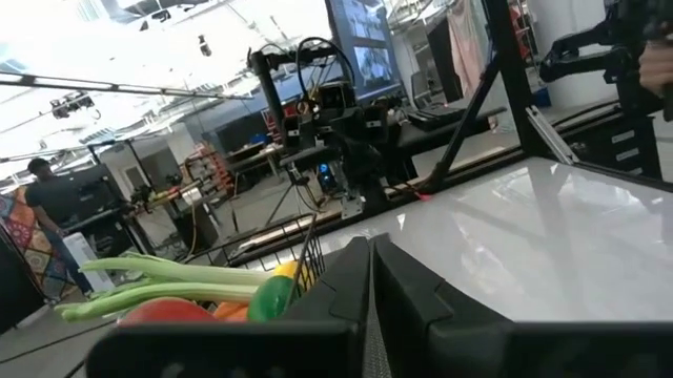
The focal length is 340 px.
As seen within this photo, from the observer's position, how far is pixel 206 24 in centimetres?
404.8

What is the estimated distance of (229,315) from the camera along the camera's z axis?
1.317ft

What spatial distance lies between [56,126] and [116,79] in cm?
84.9

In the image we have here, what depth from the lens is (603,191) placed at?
0.408m

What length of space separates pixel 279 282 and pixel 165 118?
449.9 cm

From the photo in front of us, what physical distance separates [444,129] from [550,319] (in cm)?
51.1

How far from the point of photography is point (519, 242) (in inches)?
15.34

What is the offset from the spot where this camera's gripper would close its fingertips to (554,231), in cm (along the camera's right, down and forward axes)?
(23.4, 2.6, 27.4)

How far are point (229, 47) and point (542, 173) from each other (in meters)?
4.401

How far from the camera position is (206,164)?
4289 millimetres

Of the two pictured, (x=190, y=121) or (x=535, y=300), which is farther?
(x=190, y=121)

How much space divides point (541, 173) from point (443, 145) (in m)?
0.266

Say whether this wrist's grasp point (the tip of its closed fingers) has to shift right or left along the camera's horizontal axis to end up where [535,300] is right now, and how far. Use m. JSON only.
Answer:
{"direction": "right", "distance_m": 0.173}

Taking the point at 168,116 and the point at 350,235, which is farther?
the point at 168,116

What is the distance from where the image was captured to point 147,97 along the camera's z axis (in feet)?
13.520

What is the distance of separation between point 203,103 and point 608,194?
4516mm

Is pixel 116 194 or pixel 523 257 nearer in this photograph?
pixel 523 257

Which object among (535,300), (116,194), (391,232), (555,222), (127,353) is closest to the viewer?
(127,353)

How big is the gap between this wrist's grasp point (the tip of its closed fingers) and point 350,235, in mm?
449

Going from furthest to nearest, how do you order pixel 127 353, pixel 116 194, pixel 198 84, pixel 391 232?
pixel 198 84 → pixel 116 194 → pixel 391 232 → pixel 127 353

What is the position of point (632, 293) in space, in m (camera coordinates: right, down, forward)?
(0.248, 0.086, 0.285)

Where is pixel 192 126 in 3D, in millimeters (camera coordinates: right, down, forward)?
(-1846, -828, 4274)

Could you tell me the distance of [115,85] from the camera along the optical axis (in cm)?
398.5

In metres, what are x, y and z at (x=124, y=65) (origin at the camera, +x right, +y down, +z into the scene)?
(-2.524, -1.489, 3.960)

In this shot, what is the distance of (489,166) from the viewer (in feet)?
1.909

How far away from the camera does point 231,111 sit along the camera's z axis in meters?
4.353

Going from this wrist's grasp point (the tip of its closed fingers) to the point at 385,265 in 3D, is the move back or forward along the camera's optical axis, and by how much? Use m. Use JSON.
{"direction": "back", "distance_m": 0.025}
